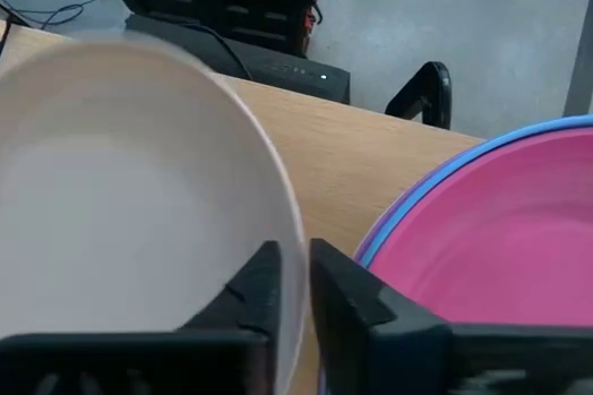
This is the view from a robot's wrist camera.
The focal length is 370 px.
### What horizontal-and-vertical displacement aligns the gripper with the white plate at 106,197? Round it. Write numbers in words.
Left: seven centimetres and up: one centimetre

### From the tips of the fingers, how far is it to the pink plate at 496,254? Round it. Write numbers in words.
Eight centimetres

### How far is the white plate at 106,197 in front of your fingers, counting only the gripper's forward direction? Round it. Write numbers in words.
Three centimetres

